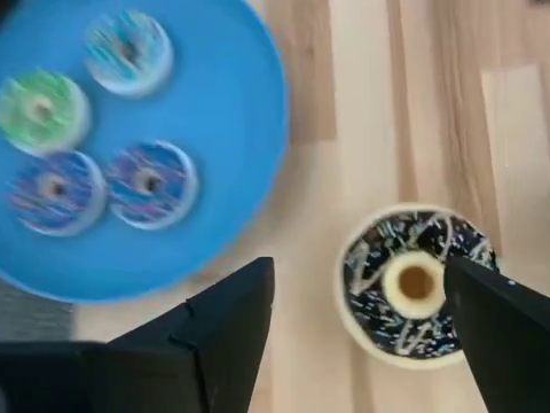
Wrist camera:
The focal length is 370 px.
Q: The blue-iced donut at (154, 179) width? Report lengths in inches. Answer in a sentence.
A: The true width of the blue-iced donut at (154, 179) is 1.6 in.
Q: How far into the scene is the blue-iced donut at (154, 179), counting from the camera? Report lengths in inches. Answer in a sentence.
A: Relative to the camera, the blue-iced donut at (154, 179) sits at a depth of 7.0 in.
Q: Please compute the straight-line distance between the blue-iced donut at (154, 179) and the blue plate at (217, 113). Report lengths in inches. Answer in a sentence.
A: The blue-iced donut at (154, 179) and the blue plate at (217, 113) are 1.8 in apart.
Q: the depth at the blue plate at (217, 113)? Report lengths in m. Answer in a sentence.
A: The blue plate at (217, 113) lies at roughly 0.191 m from the camera.
